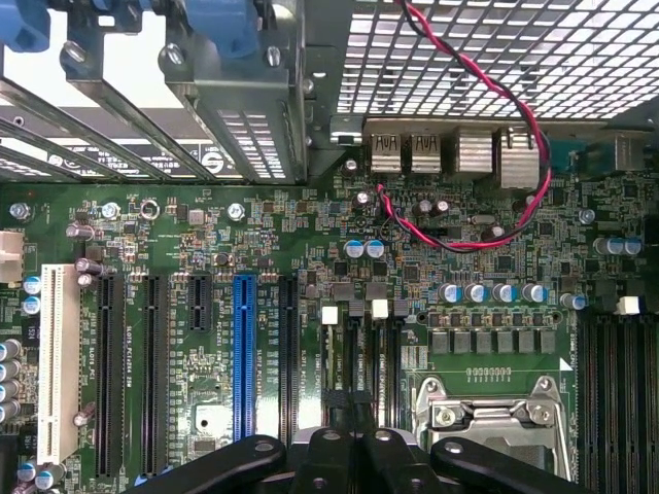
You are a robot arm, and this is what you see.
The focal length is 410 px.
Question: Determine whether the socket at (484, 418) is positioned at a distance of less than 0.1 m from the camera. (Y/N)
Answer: N

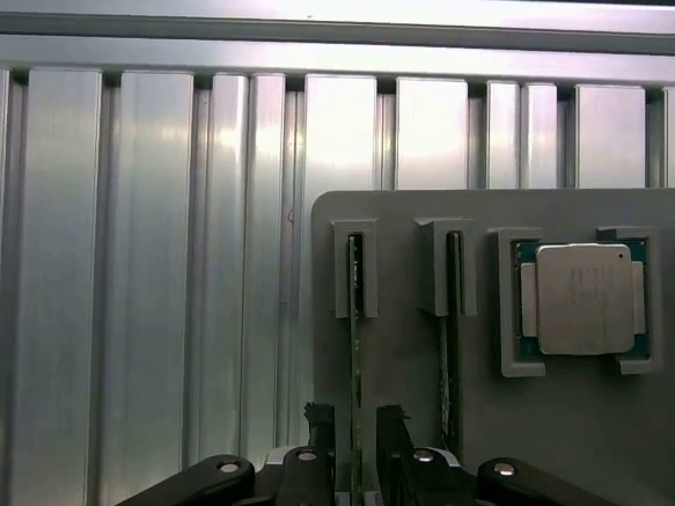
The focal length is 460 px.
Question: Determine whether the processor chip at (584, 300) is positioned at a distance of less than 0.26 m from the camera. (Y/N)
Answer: Y

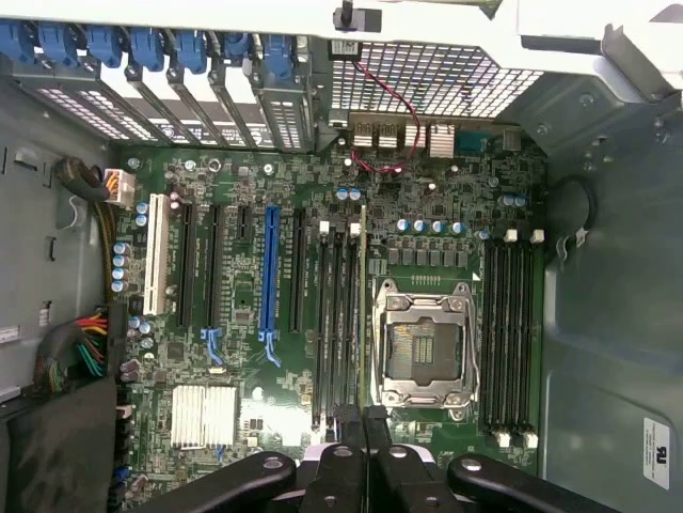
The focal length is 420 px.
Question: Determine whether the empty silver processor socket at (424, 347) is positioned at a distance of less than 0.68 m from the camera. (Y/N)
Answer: Y

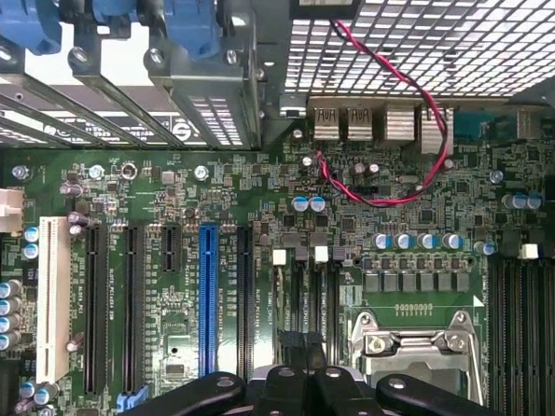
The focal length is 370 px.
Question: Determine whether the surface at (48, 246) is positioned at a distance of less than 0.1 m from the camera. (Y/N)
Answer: N

